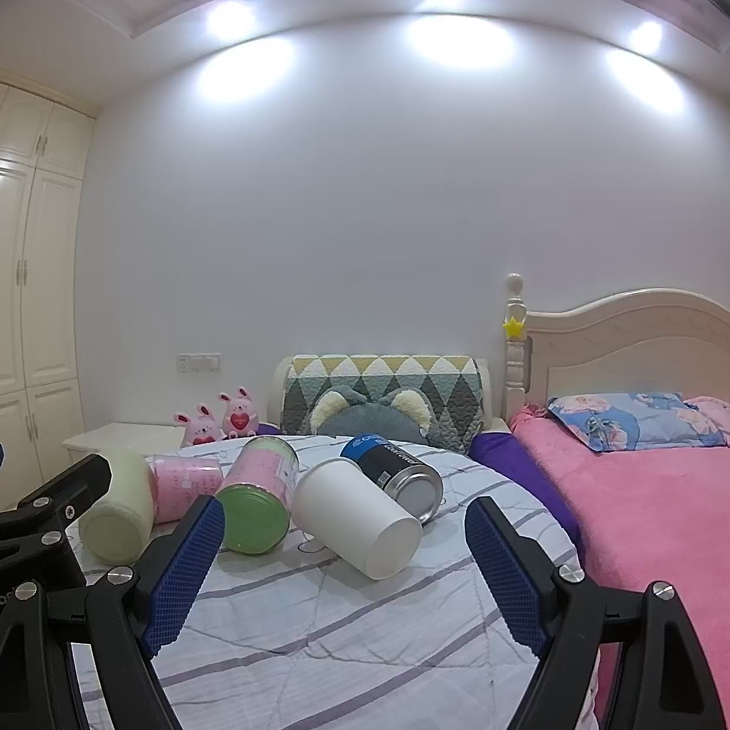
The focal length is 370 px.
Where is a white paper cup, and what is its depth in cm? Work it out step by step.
Location: (338, 506)
Edges: (333, 550), (378, 487)
Apparent size = √((378 − 333)² + (550 − 487)²) = 77 px
Actual size ≈ 5.6 cm
Distance = focal length × actual size ÷ apparent size = 370 × 5.6 ÷ 77 = 26.9 cm
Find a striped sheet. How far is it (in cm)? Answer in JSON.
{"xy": [298, 663], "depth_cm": 16.4}
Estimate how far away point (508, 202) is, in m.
1.095
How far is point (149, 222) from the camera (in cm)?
142.7
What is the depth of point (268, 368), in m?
1.448
